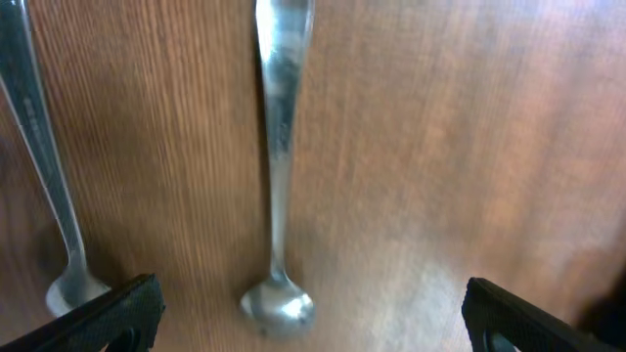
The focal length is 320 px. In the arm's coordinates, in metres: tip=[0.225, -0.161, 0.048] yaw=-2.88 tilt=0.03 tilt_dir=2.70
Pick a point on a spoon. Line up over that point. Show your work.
Spoon: at (277, 304)
Spot straight below the gripper: (307, 192)
Gap right in the picture ≈ -0.018 m
Gap up in the picture ≈ -0.074 m
Picture right, in the arm's axes = (cos(yaw), sin(yaw)) = (cos(-2.88), sin(-2.88)) = (-0.966, -0.259)
Picture up, in the arm's axes = (-sin(yaw), cos(yaw)) = (0.259, -0.966)
Move = gap right · picture right + gap up · picture up = -0.018 · (-0.966, -0.259) + (-0.074) · (0.259, -0.966) = (-0.002, 0.076) m
New position = tip + move = (0.225, -0.161) + (-0.002, 0.076) = (0.223, -0.085) m
Length of the move = √((-0.002)² + 0.076²) = 0.076 m
Lined up before the move (within 0.02 m)? 0.076 ≥ 0.02, so no
